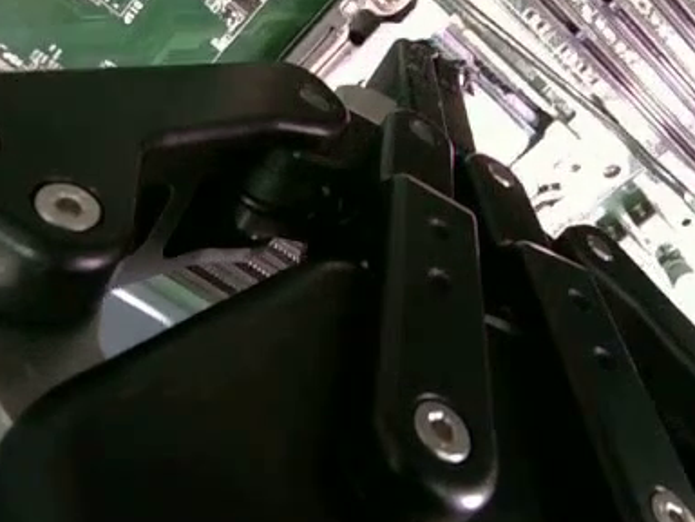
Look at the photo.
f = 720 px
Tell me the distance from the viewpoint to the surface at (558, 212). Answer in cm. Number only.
20.4
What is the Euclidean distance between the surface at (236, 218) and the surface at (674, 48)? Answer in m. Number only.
0.124
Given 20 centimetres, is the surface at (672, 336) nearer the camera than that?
Yes
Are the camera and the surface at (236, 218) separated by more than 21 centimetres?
No
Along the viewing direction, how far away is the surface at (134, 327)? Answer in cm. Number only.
21.0
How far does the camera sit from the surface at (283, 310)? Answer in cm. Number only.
8.3
